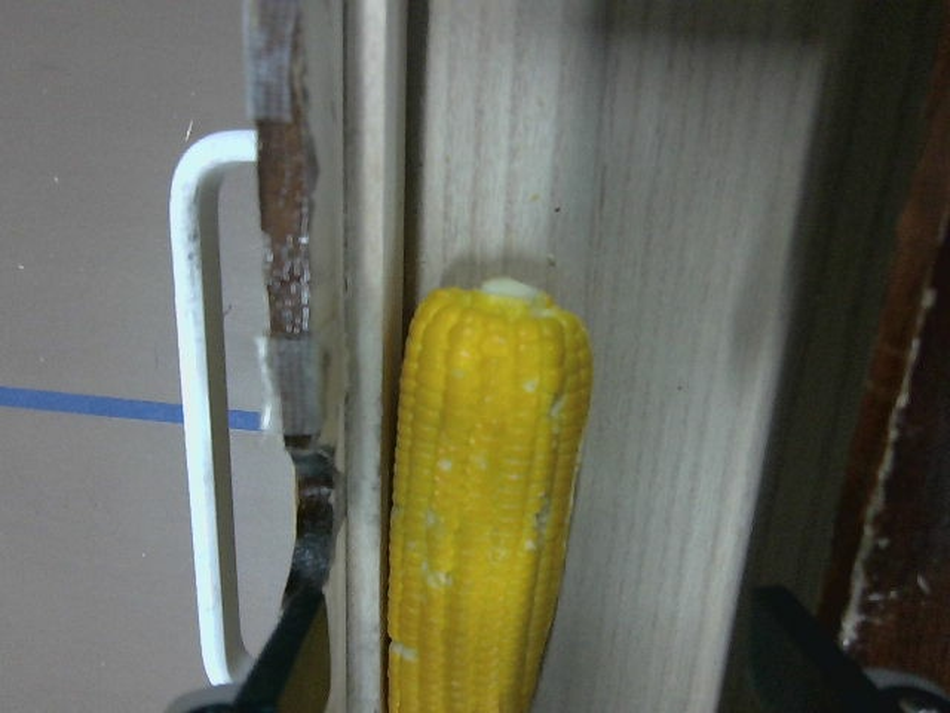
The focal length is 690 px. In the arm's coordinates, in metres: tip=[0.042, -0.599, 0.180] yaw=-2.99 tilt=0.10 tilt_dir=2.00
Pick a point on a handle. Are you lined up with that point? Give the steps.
Handle: pixel (218, 152)
Where the gripper would land: (525, 569)
Error right in the picture ≈ -0.072 m
Error up in the picture ≈ 0.106 m
Picture right, in the arm's axes = (cos(yaw), sin(yaw)) = (cos(-2.99), sin(-2.99)) = (-0.989, -0.151)
Picture up, in the arm's axes = (-sin(yaw), cos(yaw)) = (0.151, -0.989)
Move = error right × picture right + error up × picture up = -0.072 × (-0.989, -0.151) + 0.106 × (0.151, -0.989) = (0.087, -0.094) m
New position = tip + move = (0.042, -0.599) + (0.087, -0.094) = (0.129, -0.693) m
Length of the move = √(0.087² + (-0.094)²) = 0.128 m
Lined up (within 0.02 m)? 0.128 ≥ 0.02, so no
